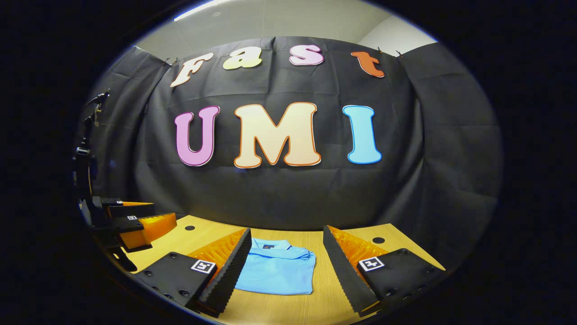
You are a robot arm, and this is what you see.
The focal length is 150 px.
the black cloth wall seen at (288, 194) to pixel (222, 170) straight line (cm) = 30.9
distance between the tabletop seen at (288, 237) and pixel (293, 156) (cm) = 37.9
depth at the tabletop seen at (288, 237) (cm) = 53.6
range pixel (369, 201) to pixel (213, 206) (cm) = 72.8
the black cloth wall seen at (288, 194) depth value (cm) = 57.9
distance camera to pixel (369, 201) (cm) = 56.8
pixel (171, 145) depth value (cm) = 53.2
